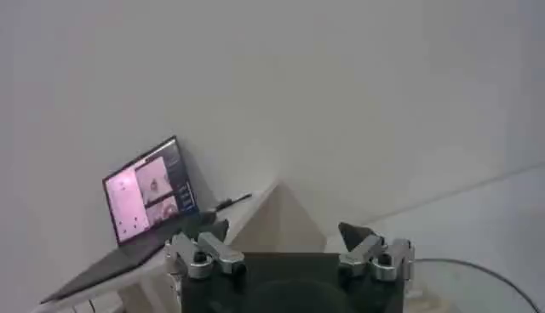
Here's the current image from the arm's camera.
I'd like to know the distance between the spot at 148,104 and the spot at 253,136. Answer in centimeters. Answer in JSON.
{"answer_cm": 34.8}
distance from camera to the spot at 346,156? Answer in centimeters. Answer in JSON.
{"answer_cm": 69.8}
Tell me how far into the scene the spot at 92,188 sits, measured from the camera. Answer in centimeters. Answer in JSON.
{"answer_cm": 100.9}
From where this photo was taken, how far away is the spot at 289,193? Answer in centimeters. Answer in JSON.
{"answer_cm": 77.6}
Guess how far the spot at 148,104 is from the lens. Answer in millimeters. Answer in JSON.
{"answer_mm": 845}
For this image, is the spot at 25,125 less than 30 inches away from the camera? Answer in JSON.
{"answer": false}
